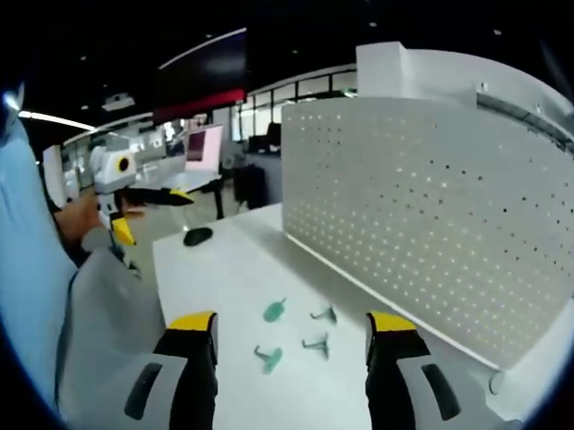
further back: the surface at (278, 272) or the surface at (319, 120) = the surface at (278, 272)
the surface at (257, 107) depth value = 5217 mm
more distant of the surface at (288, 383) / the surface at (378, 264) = the surface at (378, 264)
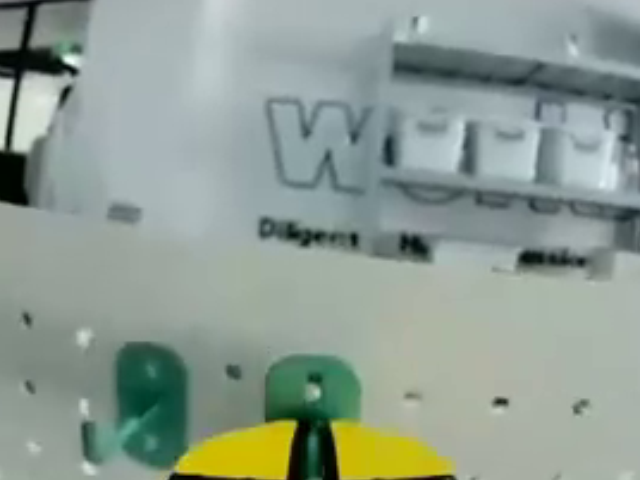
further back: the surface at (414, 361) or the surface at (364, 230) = the surface at (364, 230)
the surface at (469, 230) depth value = 2459 mm
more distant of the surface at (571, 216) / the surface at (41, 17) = the surface at (41, 17)
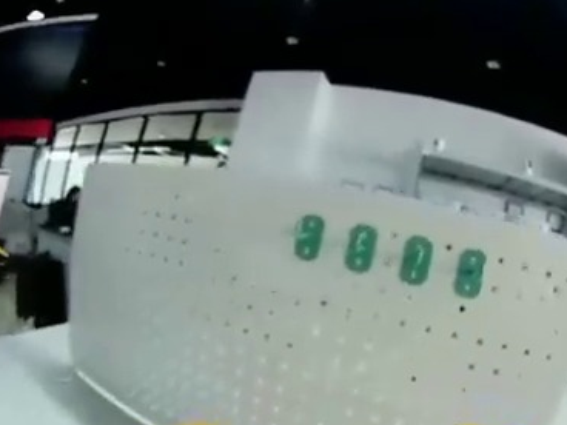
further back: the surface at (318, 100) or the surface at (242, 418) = the surface at (318, 100)
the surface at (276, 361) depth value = 314 mm
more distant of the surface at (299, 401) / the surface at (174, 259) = the surface at (174, 259)
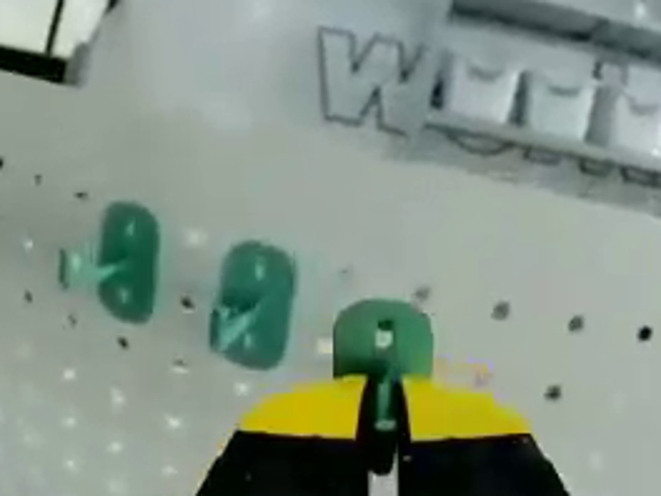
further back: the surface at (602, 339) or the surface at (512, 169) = the surface at (512, 169)
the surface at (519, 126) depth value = 1952 mm
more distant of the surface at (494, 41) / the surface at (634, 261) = the surface at (494, 41)
